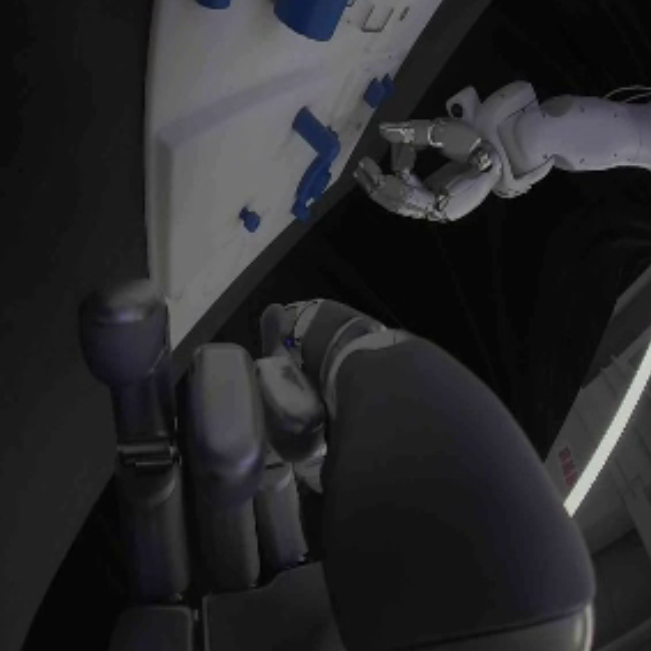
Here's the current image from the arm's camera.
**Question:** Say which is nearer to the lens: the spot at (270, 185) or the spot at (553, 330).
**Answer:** The spot at (270, 185).

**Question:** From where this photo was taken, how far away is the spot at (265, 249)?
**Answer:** Approx. 417 mm.

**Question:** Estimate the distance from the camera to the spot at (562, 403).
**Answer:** Approx. 1146 mm.

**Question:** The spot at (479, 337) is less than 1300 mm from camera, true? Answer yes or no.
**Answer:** Yes.

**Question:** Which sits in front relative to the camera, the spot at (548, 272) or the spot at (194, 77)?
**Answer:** The spot at (194, 77).

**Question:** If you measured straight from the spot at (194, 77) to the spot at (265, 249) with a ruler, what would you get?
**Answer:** Approx. 302 mm.

